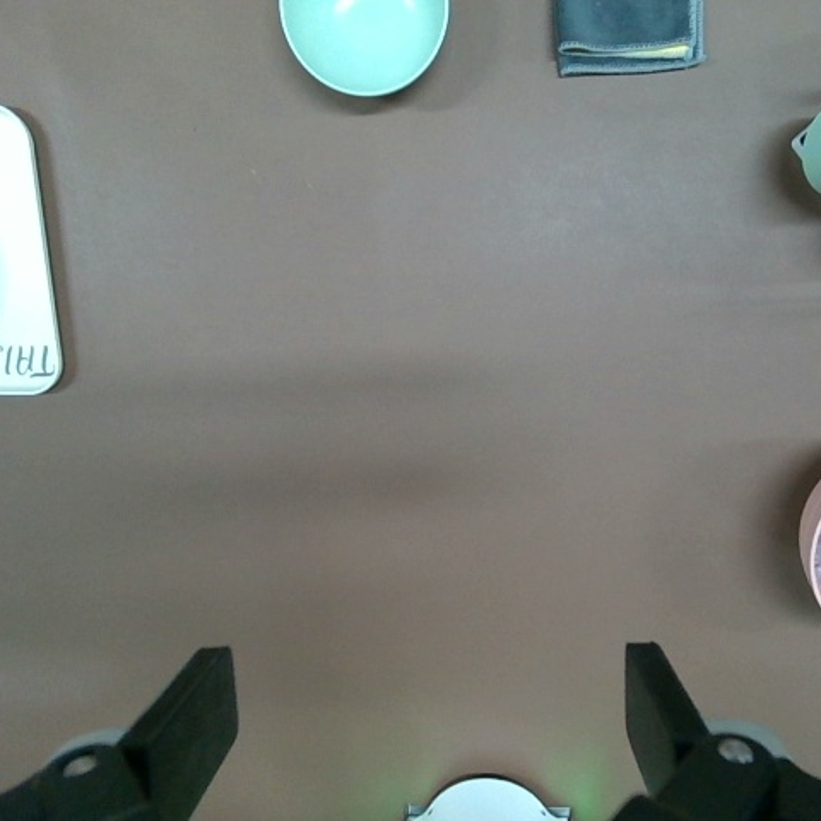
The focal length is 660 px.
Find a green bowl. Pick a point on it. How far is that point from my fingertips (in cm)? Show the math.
Where the fingertips would meet: at (432, 654), depth ≈ 16.4 cm
Green bowl: at (363, 47), depth ≈ 56.9 cm
Forward = object depth - fingertip depth = 56.9 - 16.4 = 40.5 cm
Right of the fingertips ≈ -8.7 cm
Down from the fingertips ≈ -37.7 cm
Straight-line distance = √(forward² + right² + down²) = √(40.5² + (-8.7)² + (-37.7)²) = 56.0 cm
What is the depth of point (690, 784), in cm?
9.6
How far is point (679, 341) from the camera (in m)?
0.62
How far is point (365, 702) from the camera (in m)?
0.71
